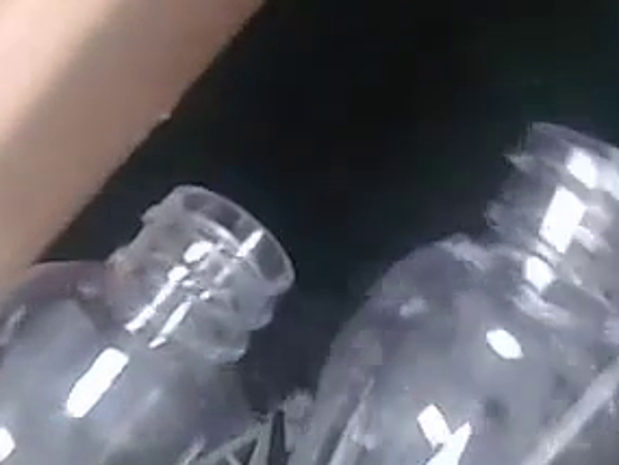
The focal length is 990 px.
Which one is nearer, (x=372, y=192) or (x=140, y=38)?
(x=140, y=38)

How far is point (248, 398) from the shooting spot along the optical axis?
0.520 ft

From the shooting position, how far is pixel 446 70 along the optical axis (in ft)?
0.47

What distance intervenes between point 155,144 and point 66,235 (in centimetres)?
2.3

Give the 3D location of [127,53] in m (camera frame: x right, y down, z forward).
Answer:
(-0.018, -0.018, 0.105)

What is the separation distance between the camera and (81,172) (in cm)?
12.7

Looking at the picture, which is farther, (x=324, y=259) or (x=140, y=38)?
(x=324, y=259)

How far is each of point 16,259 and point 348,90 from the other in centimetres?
5.2

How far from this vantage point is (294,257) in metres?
0.15

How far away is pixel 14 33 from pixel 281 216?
6.7 cm

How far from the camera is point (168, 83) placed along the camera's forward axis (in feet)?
0.42

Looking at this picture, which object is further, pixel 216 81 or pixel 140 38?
pixel 216 81

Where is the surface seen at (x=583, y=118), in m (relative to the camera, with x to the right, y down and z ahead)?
(0.039, -0.016, 0.139)

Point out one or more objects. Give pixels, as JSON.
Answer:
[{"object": "straddled bottle", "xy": [461, 463]}]

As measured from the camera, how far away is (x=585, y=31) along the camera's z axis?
137 mm

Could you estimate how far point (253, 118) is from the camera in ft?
0.49

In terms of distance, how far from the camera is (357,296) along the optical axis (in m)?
0.15
